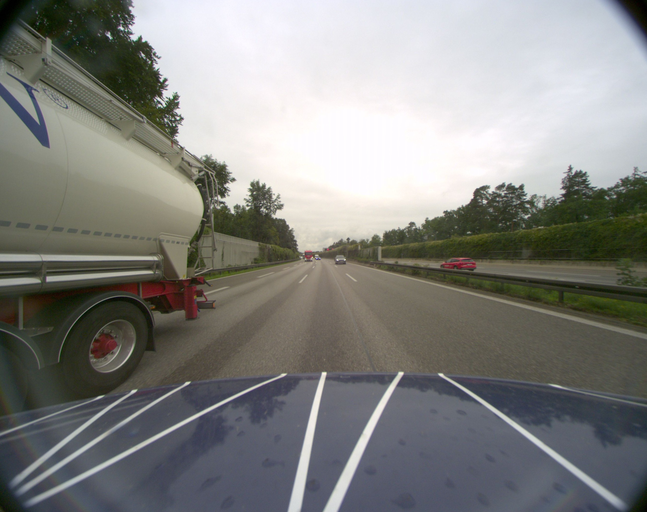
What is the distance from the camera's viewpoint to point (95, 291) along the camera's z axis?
2.61 m

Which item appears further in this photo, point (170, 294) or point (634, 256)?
point (634, 256)

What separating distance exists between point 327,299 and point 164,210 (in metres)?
6.35

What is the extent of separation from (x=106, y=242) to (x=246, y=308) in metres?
5.24

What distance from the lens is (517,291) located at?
7979 millimetres

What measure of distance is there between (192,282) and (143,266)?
1302 mm

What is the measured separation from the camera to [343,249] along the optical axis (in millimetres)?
73781

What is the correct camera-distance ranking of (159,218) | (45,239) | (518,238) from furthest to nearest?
(518,238), (159,218), (45,239)

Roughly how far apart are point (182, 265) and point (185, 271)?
0.19 metres

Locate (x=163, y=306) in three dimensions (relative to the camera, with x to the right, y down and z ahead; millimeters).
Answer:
(-3215, 954, 4516)

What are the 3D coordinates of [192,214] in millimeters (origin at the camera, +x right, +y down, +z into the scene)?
(-2582, -866, 4445)

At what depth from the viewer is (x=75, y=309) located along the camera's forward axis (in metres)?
2.83

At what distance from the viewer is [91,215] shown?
100 inches

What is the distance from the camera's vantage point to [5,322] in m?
2.22

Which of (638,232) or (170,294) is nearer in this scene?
(170,294)

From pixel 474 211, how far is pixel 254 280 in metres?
74.8

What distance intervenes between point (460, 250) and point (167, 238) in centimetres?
5078

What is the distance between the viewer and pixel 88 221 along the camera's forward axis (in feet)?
8.32

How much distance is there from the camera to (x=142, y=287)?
3.26 metres

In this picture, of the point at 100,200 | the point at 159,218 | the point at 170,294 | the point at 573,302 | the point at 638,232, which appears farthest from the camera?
the point at 638,232

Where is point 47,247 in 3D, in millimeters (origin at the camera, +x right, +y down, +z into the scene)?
(-2751, -111, 2255)

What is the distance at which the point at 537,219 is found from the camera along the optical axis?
66.4 meters
